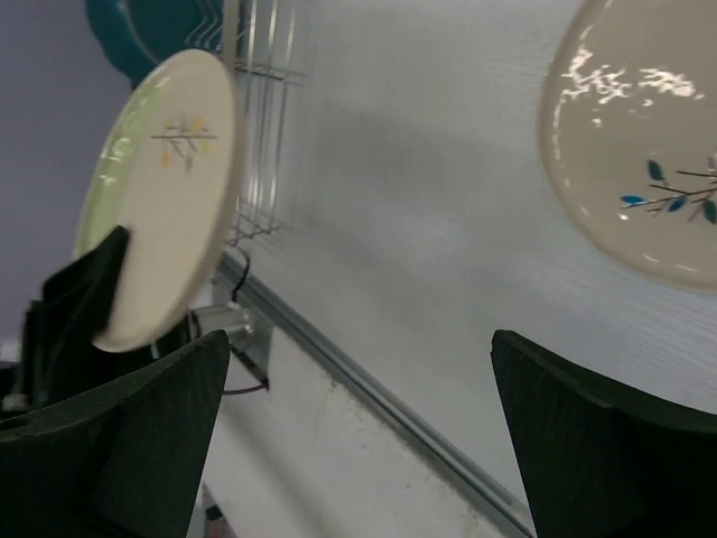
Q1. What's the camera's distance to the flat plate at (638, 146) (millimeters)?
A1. 275 millimeters

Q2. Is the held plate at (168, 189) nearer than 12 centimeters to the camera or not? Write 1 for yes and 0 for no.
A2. 0

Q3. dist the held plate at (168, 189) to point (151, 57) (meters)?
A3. 0.328 meters

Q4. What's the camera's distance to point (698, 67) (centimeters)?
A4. 24.8 centimeters

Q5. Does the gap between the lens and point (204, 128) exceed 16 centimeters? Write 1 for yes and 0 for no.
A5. 1

